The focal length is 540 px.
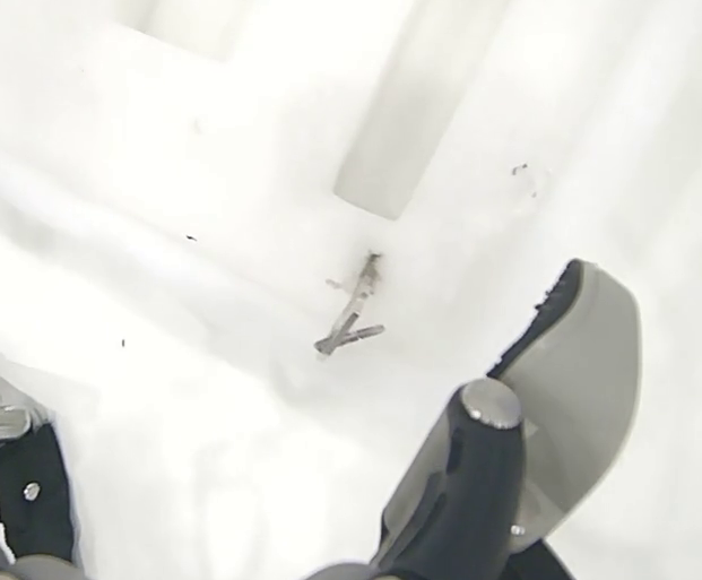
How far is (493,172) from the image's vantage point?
168 millimetres

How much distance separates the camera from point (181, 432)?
233 mm

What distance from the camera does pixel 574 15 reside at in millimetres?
160

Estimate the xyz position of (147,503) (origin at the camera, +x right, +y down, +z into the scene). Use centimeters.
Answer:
(-9.3, 10.0, 24.0)

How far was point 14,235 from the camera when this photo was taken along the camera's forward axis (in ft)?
0.741

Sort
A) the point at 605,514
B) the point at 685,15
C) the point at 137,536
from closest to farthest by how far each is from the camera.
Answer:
the point at 685,15, the point at 605,514, the point at 137,536

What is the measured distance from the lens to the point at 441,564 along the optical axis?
7.3cm

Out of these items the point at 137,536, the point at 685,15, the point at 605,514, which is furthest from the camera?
the point at 137,536

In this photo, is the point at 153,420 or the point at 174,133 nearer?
the point at 174,133

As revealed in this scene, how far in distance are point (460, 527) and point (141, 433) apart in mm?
195

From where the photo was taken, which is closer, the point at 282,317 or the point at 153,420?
the point at 282,317

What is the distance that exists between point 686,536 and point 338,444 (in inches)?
4.87

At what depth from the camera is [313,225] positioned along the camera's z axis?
17.7 cm

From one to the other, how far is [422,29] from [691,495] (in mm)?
182

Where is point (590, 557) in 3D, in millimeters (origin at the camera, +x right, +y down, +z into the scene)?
(85, 96, 220)

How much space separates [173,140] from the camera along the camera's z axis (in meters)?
0.177

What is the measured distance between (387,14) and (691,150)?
10.8cm

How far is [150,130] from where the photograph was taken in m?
0.177

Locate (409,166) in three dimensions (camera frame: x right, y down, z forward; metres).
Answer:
(0.017, -0.038, 0.173)

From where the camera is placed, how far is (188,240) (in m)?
0.178

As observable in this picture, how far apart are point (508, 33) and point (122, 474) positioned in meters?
0.234

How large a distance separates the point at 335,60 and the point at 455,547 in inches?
5.68

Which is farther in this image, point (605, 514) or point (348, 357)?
point (605, 514)
